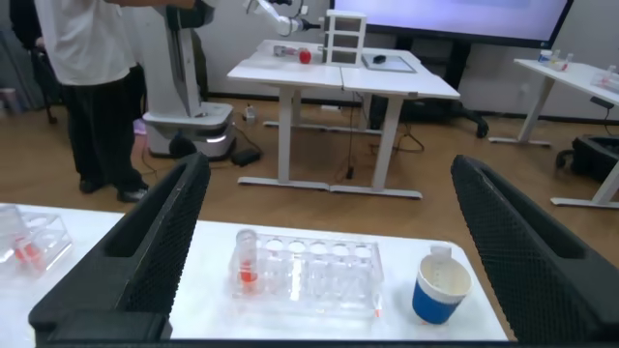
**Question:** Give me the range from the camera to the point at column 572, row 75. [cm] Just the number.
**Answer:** 212.4

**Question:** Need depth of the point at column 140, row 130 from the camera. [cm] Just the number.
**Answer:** 253.4

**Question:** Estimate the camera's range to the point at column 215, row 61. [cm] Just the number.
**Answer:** 332.7

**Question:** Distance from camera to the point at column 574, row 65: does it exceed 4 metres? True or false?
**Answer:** False

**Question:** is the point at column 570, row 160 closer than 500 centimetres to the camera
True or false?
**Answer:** True

